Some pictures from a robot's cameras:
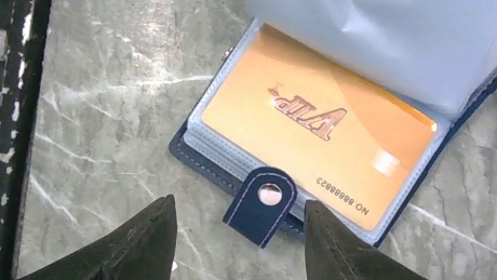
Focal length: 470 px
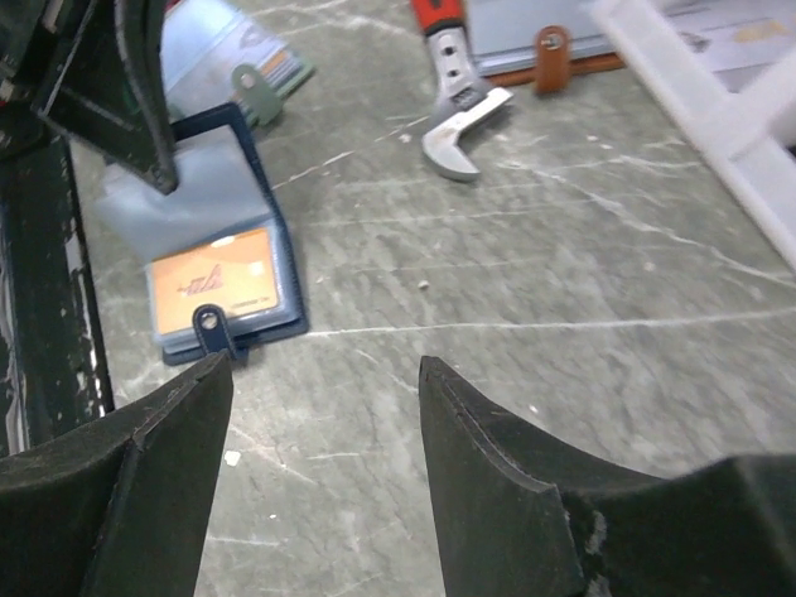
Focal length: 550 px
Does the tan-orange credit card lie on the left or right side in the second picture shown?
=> left
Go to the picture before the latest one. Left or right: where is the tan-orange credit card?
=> right
